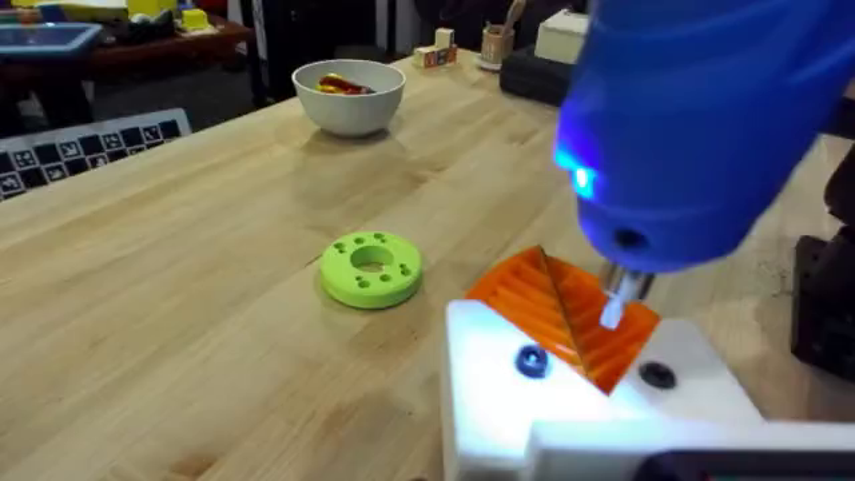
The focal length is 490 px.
- farther item, the white bowl at x=352, y=115 vs the lime-green disc at x=369, y=261: white bowl
- width across the lime-green disc at x=369, y=261 (centimetres): 8
